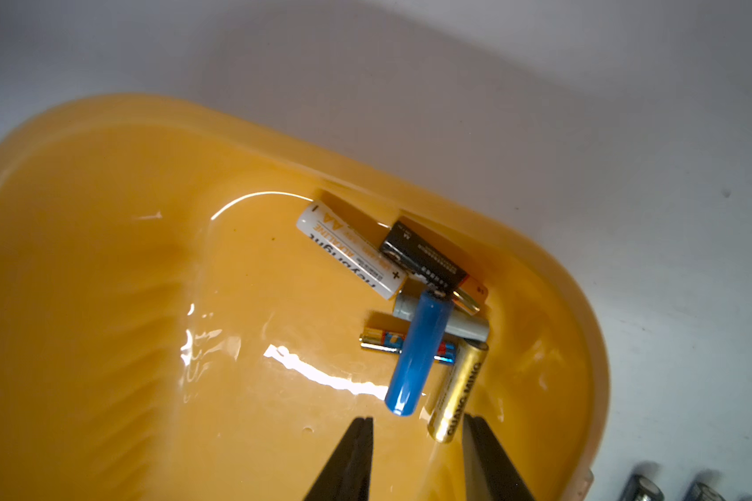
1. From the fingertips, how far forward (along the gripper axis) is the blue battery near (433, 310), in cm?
3.6 centimetres from the fingertips.
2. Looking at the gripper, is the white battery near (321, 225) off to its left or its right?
From what I can see, left.
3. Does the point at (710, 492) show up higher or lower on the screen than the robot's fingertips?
The point at (710, 492) is lower in the photo.
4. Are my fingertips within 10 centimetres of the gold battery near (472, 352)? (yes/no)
Yes.
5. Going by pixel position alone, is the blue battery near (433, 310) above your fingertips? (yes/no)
Yes.
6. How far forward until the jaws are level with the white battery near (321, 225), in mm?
Something like 49 millimetres.
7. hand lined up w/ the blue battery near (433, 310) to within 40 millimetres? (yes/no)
Yes.
